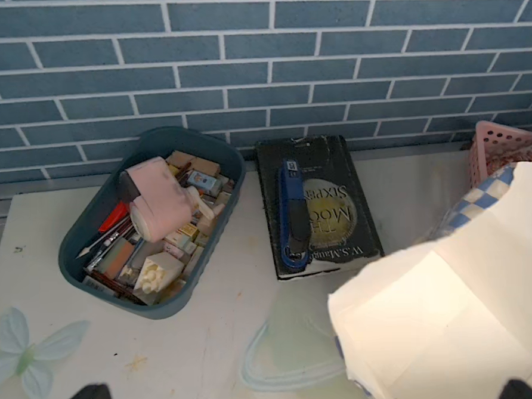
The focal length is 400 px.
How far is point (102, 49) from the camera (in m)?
0.481
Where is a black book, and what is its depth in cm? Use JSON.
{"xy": [345, 246], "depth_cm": 55.4}
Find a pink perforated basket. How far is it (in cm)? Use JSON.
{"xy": [496, 139], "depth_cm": 65.0}
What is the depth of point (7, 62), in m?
0.471
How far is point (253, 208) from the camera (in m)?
0.598
